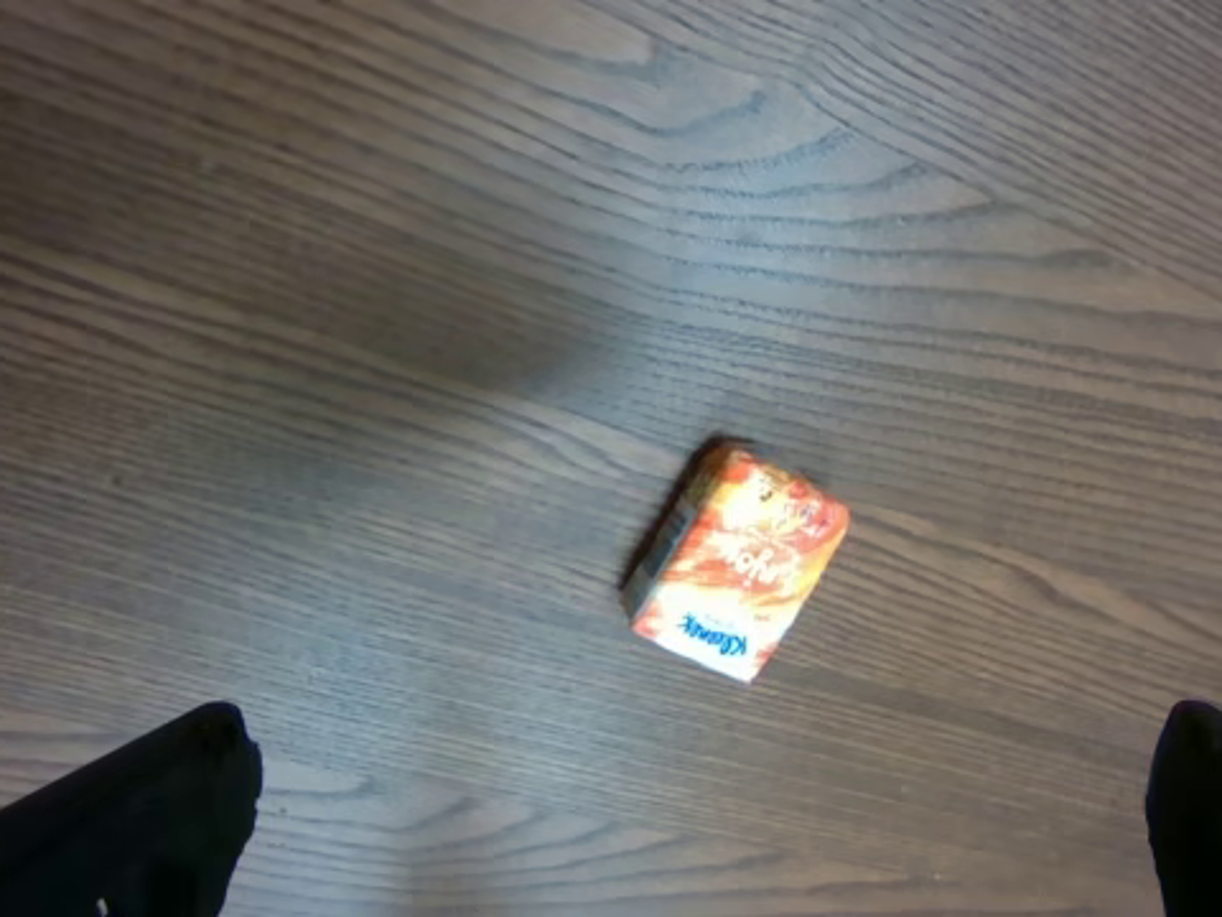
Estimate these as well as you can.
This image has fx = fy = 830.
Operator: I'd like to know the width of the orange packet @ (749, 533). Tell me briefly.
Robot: For the orange packet @ (749, 533), the width is 5.7 cm.
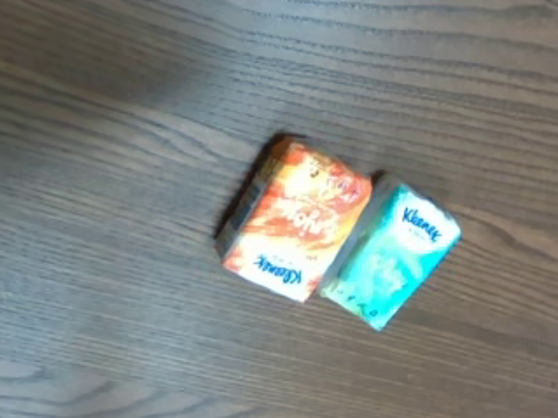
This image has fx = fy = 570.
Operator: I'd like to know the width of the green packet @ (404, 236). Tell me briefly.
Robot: For the green packet @ (404, 236), the width is 4.7 cm.
